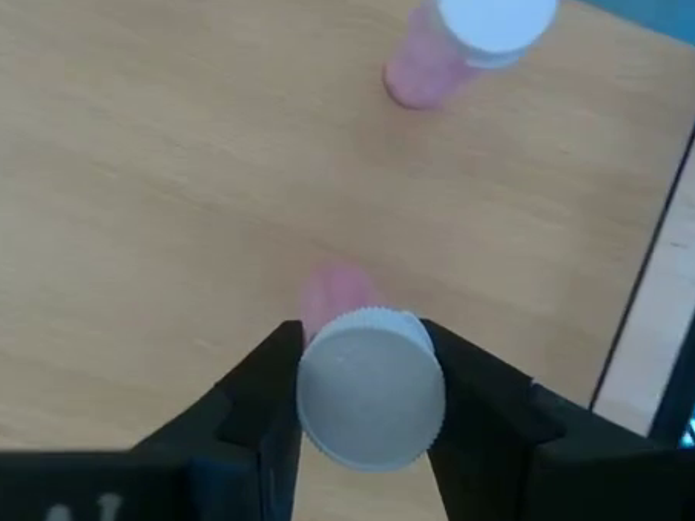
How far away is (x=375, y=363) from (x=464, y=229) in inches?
3.85

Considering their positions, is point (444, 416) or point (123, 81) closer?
point (444, 416)

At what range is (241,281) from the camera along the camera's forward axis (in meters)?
0.162

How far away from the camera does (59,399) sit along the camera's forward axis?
0.155 metres

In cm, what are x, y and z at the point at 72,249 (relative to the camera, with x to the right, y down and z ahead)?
(-8.8, -0.4, 15.3)

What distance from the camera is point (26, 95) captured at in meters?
0.147

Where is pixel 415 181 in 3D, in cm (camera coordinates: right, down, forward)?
(2.2, -2.6, 16.8)

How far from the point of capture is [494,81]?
6.64 inches

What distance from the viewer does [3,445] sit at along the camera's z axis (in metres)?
0.156

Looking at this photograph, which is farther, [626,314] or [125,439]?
[626,314]

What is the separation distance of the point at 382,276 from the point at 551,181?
66 millimetres

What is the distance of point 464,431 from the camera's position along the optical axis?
0.079 m

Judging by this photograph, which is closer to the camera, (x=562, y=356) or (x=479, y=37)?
(x=479, y=37)

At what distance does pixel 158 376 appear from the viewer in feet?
0.524

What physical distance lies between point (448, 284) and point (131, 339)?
0.107m

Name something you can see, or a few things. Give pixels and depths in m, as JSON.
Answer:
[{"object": "white cap", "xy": [370, 394], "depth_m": 0.085}]

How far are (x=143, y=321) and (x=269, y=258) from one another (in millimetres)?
46

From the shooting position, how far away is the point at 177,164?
0.156m
